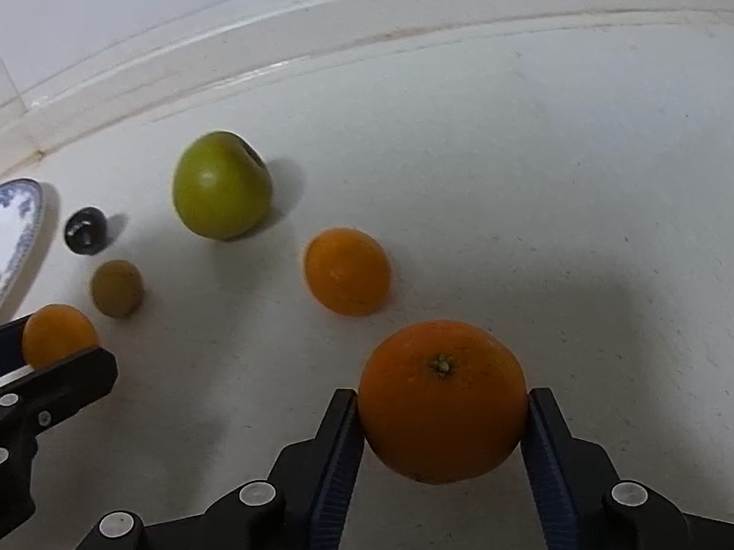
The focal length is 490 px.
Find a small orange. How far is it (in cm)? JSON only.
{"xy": [441, 388], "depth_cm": 10.2}
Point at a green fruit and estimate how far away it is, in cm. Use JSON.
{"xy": [220, 177], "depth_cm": 19.3}
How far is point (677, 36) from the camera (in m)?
0.333
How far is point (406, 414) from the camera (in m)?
0.101
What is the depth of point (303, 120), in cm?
28.9
